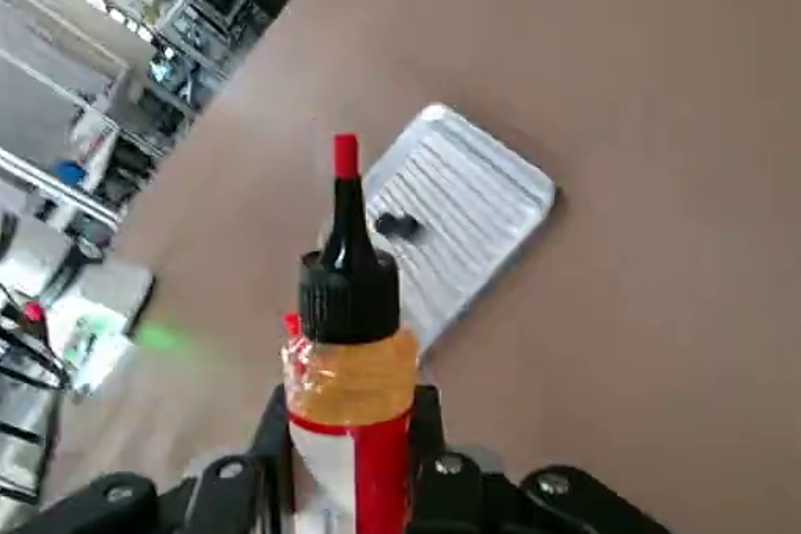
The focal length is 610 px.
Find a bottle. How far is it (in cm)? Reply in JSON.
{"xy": [351, 358], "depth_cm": 12.4}
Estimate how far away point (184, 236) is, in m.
1.088
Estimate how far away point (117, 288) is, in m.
1.001
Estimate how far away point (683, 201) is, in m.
0.365
